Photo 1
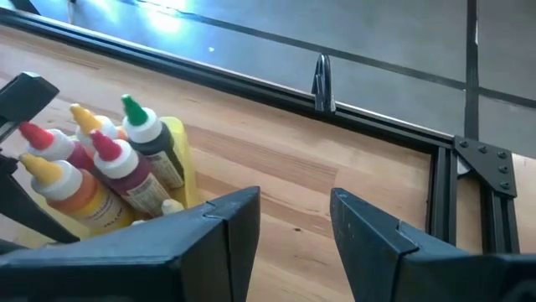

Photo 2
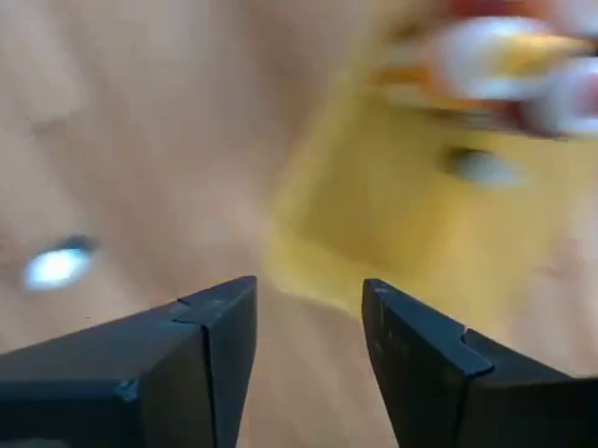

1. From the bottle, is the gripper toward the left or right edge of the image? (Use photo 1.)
right
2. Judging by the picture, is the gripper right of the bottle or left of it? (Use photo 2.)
left
